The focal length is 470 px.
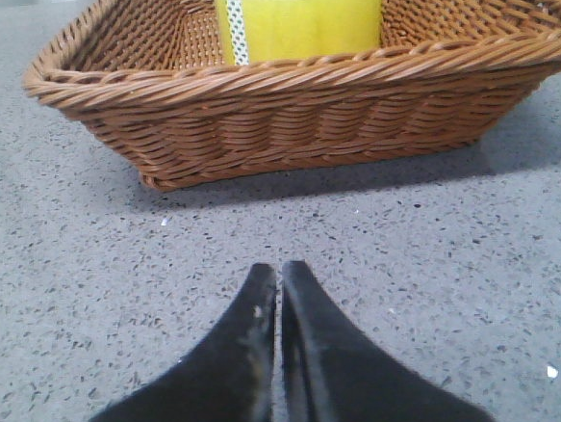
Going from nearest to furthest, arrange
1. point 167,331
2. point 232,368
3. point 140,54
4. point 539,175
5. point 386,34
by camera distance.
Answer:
point 232,368
point 167,331
point 539,175
point 140,54
point 386,34

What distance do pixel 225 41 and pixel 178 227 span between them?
147 millimetres

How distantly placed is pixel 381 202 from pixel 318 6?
0.413 ft

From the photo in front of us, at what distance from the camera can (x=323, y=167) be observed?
9.42 inches

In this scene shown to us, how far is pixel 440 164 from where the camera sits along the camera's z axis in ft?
0.77

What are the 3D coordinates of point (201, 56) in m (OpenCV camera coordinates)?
(-0.060, -0.117, 0.353)

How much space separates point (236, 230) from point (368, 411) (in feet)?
0.51

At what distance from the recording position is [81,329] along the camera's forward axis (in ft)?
0.57

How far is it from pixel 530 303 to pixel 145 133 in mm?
157

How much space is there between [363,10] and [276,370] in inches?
9.27

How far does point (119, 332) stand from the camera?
17.1cm

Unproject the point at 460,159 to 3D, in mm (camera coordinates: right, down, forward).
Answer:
(89, -26, 236)

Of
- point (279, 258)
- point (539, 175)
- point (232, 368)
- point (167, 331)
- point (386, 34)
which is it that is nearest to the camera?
point (232, 368)

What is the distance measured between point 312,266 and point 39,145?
194mm

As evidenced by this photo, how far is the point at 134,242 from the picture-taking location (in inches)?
8.16

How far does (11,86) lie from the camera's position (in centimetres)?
36.4

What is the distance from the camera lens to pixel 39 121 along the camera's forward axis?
309 mm

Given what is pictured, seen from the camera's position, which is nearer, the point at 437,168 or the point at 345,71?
the point at 345,71

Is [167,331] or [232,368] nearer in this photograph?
[232,368]

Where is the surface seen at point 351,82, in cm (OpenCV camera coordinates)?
(2.6, -4.8, 17.4)

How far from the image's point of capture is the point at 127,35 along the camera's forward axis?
29.0cm

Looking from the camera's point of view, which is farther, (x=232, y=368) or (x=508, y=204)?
(x=508, y=204)

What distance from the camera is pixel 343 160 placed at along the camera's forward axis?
23.4cm
